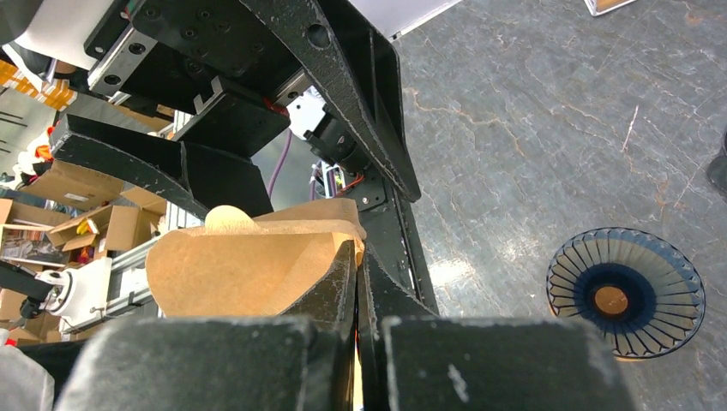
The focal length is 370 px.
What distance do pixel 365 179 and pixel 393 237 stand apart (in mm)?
121

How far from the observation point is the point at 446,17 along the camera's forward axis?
2.267 feet

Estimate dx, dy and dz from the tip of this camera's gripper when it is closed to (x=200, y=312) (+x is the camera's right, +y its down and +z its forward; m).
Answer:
(-0.064, 0.026, 0.001)

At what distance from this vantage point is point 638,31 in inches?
20.09

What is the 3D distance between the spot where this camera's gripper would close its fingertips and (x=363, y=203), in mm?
484

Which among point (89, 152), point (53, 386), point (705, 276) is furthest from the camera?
point (53, 386)

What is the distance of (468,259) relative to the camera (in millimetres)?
522

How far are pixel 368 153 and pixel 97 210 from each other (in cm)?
296.3

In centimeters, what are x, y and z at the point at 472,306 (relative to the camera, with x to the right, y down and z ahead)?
(15.0, 13.5, 49.8)

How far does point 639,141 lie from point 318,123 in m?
0.426

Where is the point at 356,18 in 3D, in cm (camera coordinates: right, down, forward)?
(-0.3, -8.1, 15.8)

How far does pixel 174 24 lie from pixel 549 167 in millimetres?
498

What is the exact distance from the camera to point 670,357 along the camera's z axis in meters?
0.385

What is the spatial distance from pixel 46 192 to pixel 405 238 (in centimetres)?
297.8

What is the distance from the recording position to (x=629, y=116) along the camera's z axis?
1.575ft

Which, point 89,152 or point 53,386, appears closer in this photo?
point 89,152

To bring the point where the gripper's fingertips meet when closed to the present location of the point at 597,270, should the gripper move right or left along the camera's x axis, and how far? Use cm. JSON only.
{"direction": "right", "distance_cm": 20.5}

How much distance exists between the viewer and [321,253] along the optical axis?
0.467ft

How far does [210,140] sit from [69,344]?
1.010 m

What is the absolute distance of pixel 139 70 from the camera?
16.2 centimetres

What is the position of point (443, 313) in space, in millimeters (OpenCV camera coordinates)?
(114, 150, 514)

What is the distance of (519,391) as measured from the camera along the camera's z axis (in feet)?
0.097

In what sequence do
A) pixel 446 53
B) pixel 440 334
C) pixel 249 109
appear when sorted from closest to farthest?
pixel 440 334 < pixel 249 109 < pixel 446 53

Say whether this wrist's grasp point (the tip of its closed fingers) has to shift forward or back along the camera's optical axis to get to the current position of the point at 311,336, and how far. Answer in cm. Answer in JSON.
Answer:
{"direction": "back", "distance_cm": 11.1}

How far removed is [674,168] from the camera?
0.438 m

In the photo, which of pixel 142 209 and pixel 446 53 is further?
pixel 142 209

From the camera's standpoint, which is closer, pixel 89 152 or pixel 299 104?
pixel 89 152
